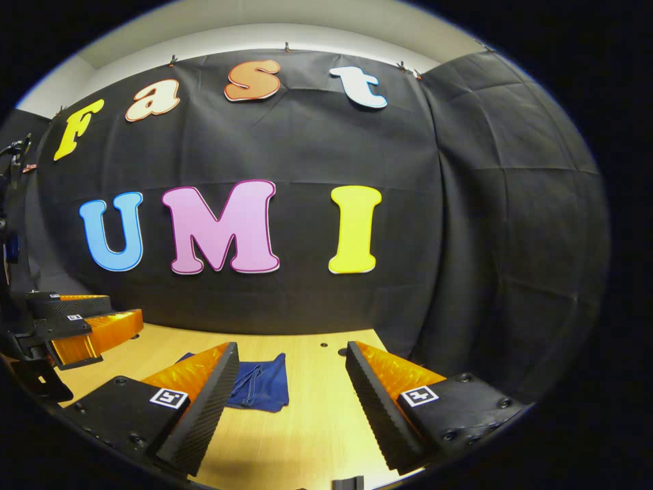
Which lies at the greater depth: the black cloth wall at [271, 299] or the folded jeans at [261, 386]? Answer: The black cloth wall
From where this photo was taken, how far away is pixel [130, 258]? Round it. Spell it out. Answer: Fifty-five centimetres
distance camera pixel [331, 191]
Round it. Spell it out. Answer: Sixty-seven centimetres
